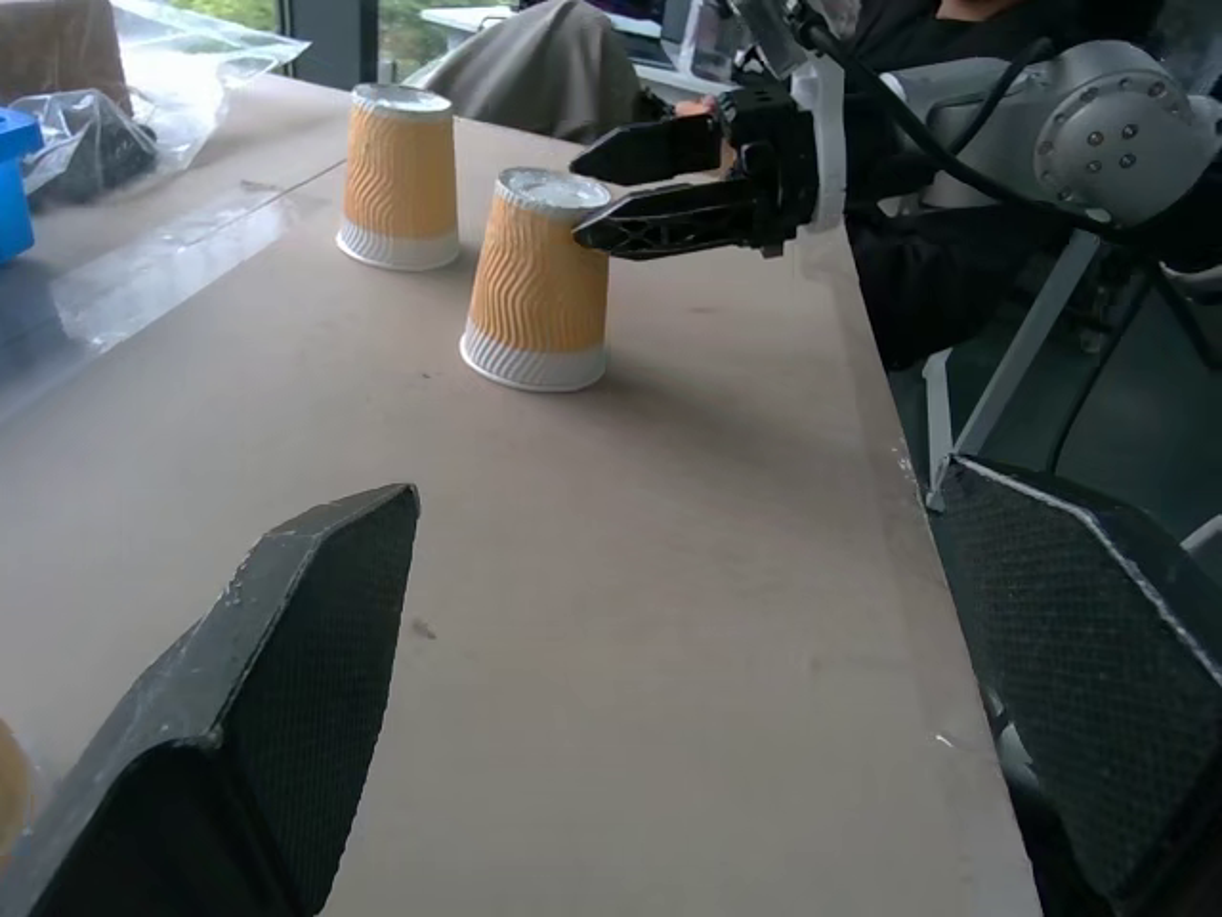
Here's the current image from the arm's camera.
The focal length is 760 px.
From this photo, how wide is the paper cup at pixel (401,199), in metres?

My estimate is 0.057 metres.

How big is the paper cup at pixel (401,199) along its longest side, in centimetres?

It's 9.3 centimetres long.

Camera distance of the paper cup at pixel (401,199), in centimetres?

About 40.5 centimetres.

